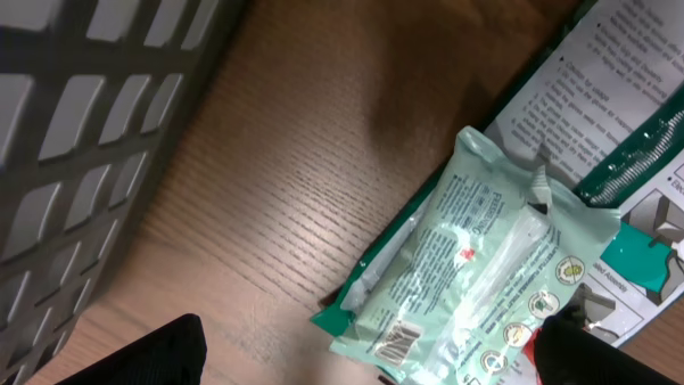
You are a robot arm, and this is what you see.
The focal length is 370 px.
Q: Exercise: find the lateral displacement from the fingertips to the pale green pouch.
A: right by 0.054 metres
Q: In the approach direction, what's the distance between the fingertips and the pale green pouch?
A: 0.065 metres
